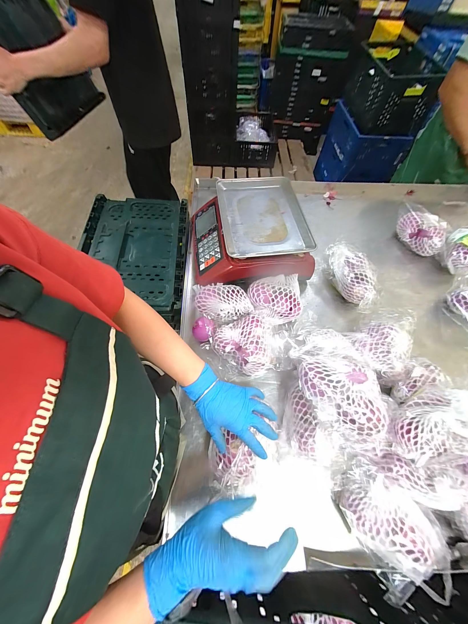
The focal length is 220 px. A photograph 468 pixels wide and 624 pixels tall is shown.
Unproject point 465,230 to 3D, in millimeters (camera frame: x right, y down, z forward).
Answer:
(723, -253, 686)

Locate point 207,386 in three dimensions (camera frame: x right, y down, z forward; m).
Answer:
(-0.047, 0.134, 0.394)

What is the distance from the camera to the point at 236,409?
1.283ft

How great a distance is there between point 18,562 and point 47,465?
50 mm

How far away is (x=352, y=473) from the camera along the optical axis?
1.334 ft

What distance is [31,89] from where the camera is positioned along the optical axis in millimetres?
908

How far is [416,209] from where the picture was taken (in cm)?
74.2

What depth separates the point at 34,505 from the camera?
150 mm

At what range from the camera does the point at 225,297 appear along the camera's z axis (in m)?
0.544

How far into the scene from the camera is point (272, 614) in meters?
0.365

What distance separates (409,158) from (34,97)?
5.633 ft

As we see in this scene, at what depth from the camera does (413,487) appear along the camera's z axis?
397mm

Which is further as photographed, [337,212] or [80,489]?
[337,212]

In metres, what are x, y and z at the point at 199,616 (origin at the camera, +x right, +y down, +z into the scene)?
(-0.053, 0.463, 0.335)

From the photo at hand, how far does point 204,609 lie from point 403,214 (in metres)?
1.096

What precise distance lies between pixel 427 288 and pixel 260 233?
57.0cm

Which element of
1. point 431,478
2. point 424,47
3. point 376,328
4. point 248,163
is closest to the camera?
point 431,478

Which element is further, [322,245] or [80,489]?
[322,245]

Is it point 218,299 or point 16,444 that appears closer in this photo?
point 16,444

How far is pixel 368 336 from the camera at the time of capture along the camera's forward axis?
1.761ft

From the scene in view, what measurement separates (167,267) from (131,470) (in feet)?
2.330

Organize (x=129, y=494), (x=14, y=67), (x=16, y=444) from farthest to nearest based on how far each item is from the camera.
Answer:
(x=14, y=67) → (x=129, y=494) → (x=16, y=444)

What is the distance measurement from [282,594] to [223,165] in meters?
2.799
